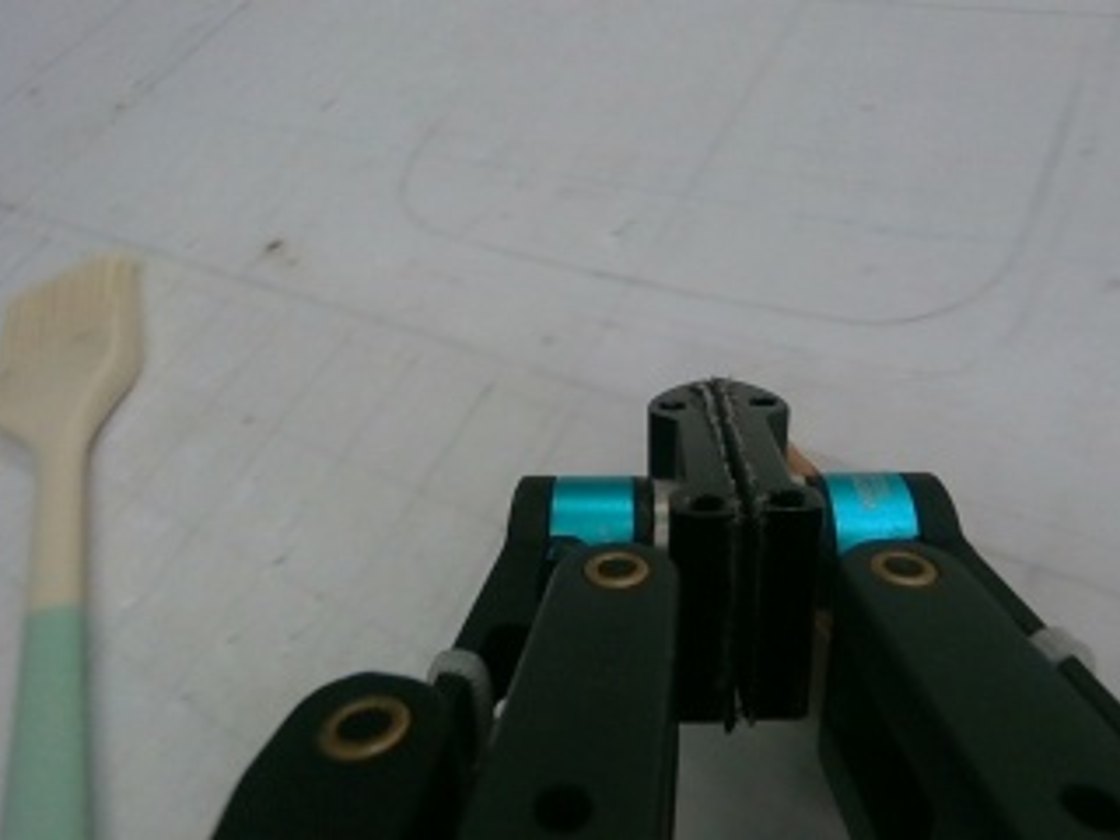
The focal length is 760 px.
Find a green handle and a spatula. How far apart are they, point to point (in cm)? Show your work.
Green handle: at (47, 691), depth ≈ 12.4 cm
Spatula: at (64, 376), depth ≈ 16.3 cm
Gap in the image plane ≈ 6.0 cm
Depth gap = 16.3 - 12.4 = 3.9 cm
Total distance = √(gap in the image plane² + depth gap²) = √(6.0² + 3.9²) = 7.2 cm
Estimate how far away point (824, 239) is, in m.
0.146
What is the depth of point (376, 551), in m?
0.131
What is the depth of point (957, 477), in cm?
11.5
